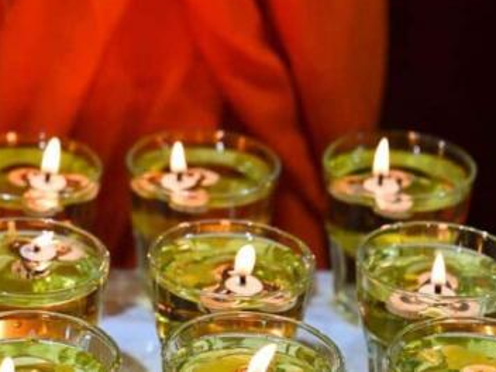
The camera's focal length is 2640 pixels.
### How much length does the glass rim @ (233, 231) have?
0.07 metres end to end.

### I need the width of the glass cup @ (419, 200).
I'd estimate 0.07 metres.

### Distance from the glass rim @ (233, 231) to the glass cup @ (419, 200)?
About 0.10 metres apart.

